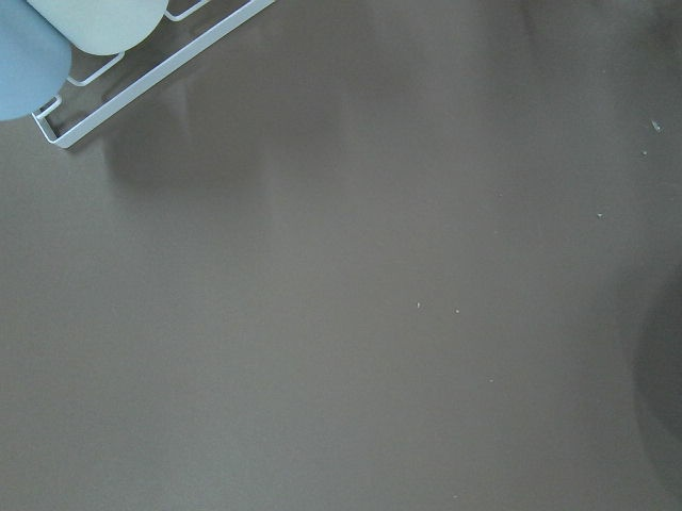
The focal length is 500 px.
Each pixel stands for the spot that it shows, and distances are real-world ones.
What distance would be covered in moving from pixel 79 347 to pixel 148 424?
0.254ft

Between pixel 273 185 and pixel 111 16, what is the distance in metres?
0.143

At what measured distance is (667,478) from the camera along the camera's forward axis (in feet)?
1.051

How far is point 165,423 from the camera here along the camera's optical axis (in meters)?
0.357

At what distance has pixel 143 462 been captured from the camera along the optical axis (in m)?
0.356

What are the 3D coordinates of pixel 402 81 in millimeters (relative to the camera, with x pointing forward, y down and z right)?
(358, -128, 44)

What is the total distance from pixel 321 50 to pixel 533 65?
0.152 meters

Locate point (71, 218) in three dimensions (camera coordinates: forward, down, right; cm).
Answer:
(37.5, -3.0, -20.4)

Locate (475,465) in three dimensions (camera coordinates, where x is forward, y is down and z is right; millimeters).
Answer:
(333, 140, 90)

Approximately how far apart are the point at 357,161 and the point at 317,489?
0.761ft

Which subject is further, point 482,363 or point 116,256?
point 116,256

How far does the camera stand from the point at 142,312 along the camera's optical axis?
364 mm

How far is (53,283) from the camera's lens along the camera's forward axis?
37.3 centimetres

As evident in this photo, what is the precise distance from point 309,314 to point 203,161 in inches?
5.47

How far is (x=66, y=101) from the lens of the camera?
1.251 feet

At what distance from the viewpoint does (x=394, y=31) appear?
0.361 m

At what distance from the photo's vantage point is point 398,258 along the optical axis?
349 mm

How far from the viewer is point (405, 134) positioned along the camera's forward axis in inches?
13.96

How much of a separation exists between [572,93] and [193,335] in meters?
0.319

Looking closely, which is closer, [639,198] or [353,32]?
[639,198]

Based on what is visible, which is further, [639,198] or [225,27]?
[225,27]
